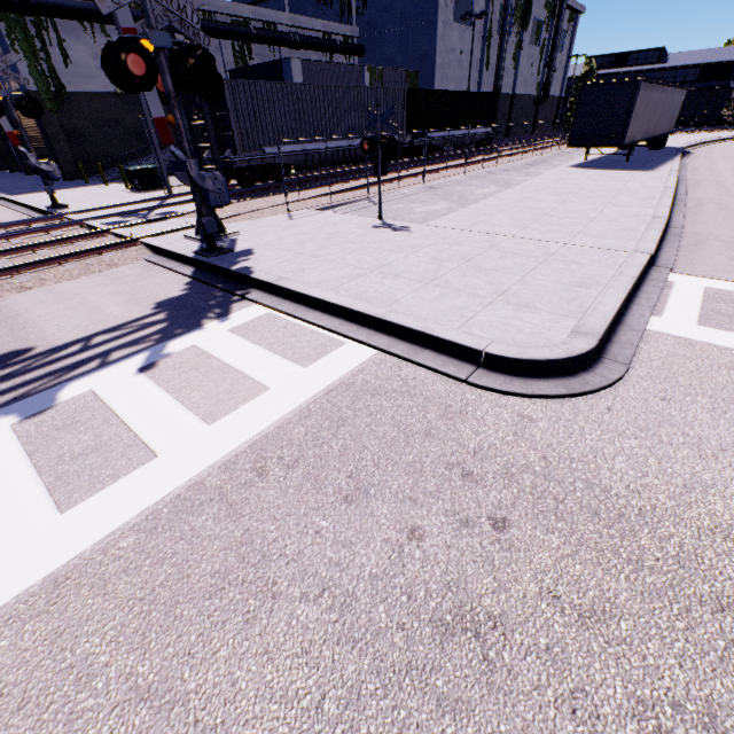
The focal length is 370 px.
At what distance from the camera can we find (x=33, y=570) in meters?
2.75

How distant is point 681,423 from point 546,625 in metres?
2.74

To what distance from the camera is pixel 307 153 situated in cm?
1812

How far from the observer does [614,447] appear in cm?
352

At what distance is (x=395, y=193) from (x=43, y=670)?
16.9 meters

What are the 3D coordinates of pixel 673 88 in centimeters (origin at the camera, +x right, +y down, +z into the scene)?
(1910, -1731, 2284)

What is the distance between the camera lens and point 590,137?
62.6 feet

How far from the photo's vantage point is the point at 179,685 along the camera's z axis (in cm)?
214

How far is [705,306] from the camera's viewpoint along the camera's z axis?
593 centimetres

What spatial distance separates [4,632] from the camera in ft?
7.90

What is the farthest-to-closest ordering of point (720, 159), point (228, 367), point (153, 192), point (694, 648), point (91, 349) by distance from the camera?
point (720, 159), point (153, 192), point (91, 349), point (228, 367), point (694, 648)

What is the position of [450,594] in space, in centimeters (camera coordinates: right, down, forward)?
(56, 154, 249)

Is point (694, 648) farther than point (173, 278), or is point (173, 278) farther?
point (173, 278)

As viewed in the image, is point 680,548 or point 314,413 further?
point 314,413

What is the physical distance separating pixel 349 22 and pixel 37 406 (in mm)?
48917

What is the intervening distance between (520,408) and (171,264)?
8.45m

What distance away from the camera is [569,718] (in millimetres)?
1956

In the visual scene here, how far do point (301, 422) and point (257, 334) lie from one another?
231cm

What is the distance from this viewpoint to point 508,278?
6609mm

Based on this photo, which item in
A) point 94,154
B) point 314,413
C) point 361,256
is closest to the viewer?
point 314,413

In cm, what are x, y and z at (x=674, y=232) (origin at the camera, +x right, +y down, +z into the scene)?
(779, -341, 929)

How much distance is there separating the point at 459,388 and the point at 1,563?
4.39 meters

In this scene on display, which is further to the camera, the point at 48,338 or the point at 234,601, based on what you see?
the point at 48,338
